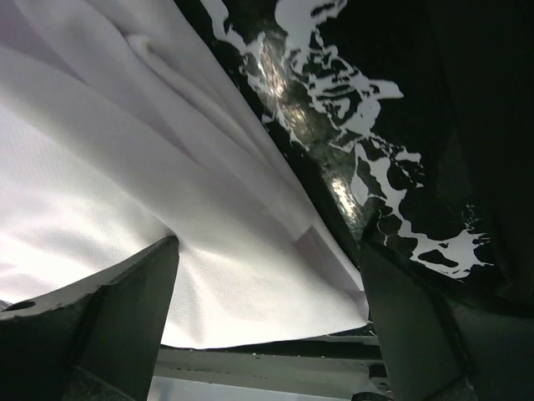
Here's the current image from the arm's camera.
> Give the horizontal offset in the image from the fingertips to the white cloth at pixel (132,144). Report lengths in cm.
4.3 to the left
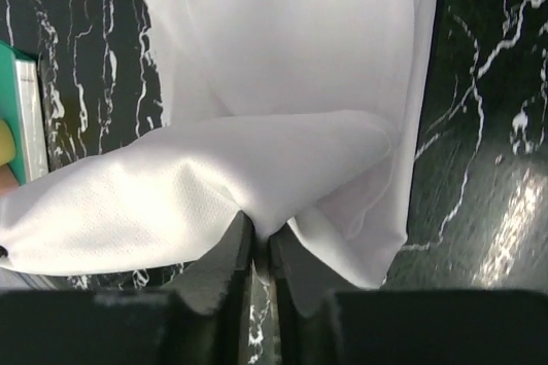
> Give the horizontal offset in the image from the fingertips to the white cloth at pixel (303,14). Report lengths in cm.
2.4 to the right
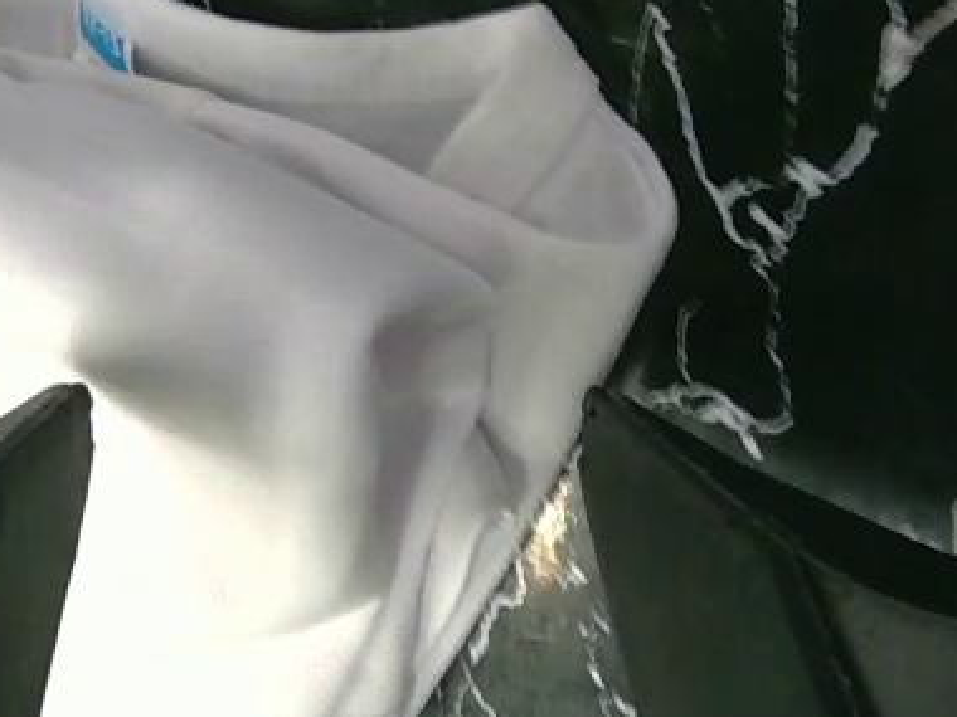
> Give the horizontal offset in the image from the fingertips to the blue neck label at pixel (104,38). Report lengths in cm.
4.5 to the left
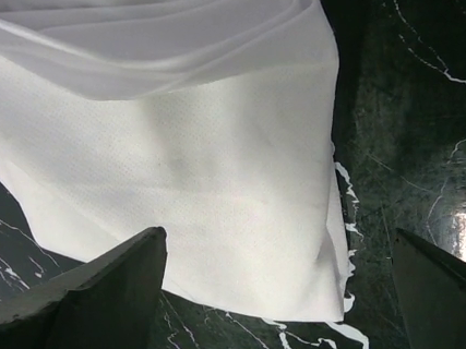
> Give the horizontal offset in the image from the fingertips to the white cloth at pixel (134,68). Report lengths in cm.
4.6 to the left
